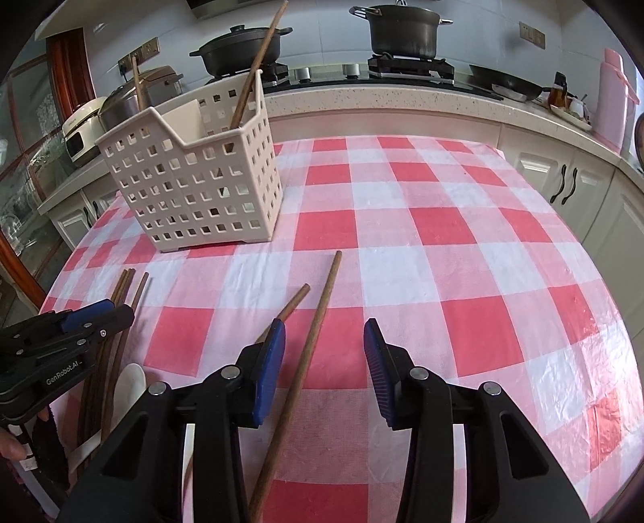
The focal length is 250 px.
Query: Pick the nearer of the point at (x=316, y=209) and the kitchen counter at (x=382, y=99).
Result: the point at (x=316, y=209)
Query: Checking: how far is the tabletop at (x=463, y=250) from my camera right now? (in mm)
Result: 195 millimetres
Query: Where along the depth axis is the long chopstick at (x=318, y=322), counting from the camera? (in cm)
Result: 16.3 centimetres
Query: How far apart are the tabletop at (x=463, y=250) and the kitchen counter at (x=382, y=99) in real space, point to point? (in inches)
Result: 12.2 inches
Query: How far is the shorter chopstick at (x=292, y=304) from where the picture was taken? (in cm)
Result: 17.4 centimetres
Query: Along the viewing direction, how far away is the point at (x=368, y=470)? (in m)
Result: 0.097 metres
